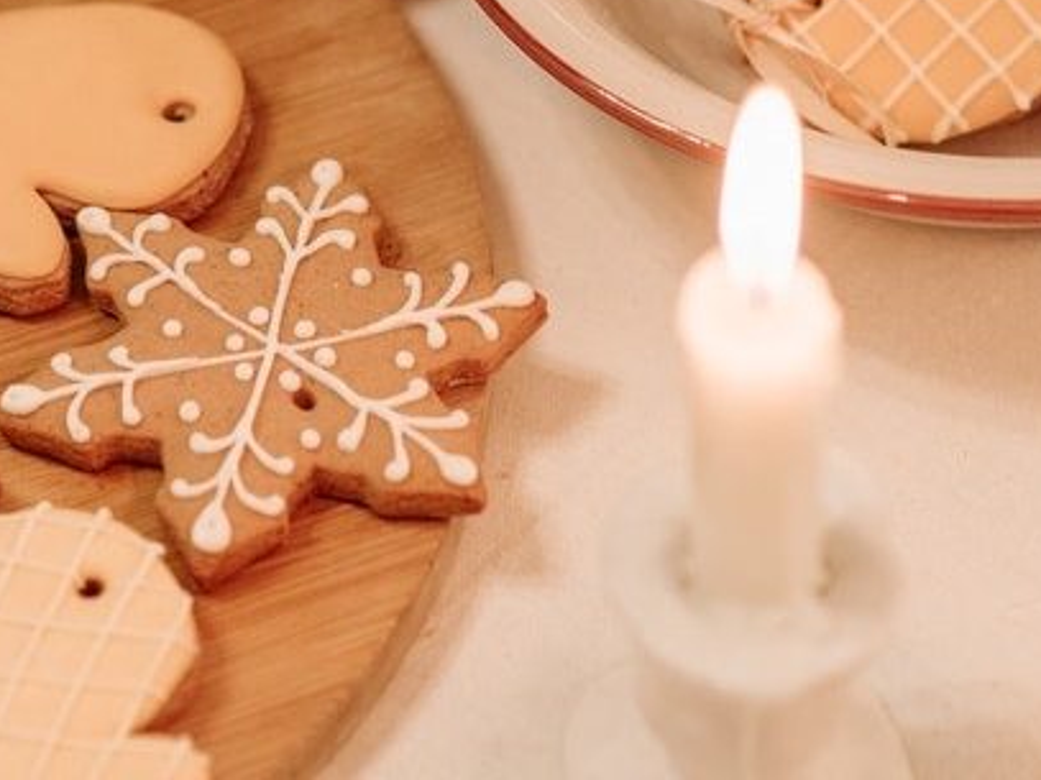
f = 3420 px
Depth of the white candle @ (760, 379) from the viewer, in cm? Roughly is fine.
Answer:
44
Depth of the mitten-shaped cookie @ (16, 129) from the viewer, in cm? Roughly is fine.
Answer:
59
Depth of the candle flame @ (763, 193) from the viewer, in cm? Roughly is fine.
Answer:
44
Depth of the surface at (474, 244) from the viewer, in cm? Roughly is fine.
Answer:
58
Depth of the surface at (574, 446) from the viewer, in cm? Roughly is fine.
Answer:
56
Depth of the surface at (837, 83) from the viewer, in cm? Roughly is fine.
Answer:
58
